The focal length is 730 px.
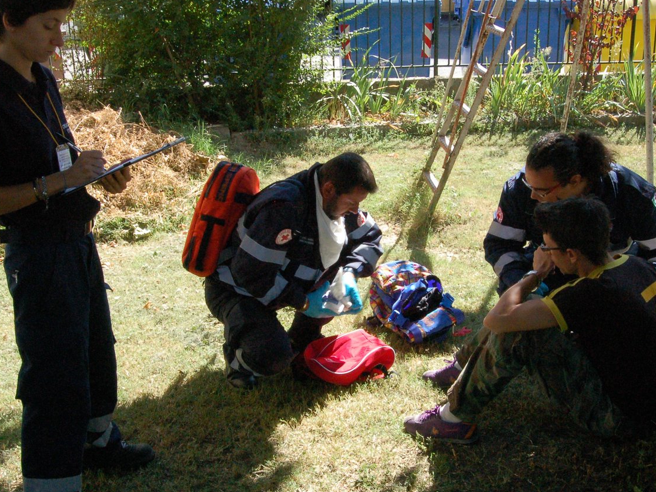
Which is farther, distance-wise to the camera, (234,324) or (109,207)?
(109,207)

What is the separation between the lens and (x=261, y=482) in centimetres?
301

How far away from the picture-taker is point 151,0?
7720 mm

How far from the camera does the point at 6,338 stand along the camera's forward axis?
4282 mm

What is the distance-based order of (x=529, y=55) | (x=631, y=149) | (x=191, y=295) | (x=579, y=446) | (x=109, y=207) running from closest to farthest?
(x=579, y=446)
(x=191, y=295)
(x=109, y=207)
(x=631, y=149)
(x=529, y=55)

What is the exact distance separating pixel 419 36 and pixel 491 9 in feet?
22.6

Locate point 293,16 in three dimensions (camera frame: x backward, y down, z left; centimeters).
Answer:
(-803, -252, 38)

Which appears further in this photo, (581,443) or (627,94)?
(627,94)

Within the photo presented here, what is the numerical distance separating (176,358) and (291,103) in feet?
16.2

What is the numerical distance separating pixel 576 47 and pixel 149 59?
4.48 m

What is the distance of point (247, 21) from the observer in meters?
7.91

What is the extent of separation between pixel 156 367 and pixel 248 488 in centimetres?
118

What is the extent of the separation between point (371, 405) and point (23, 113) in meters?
2.05

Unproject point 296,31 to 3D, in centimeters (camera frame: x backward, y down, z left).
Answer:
(-804, -236, 34)

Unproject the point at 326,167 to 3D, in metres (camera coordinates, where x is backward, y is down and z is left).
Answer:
(-3.40, -0.36, 0.01)

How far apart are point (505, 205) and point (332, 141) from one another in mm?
4841

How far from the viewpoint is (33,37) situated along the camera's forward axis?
2357mm

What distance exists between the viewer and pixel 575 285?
8.54ft

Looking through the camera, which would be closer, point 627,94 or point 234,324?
point 234,324

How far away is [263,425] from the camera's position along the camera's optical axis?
3403 mm

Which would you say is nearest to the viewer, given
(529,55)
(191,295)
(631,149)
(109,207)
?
(191,295)

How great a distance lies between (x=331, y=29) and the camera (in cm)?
854

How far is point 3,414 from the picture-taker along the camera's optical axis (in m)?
3.54
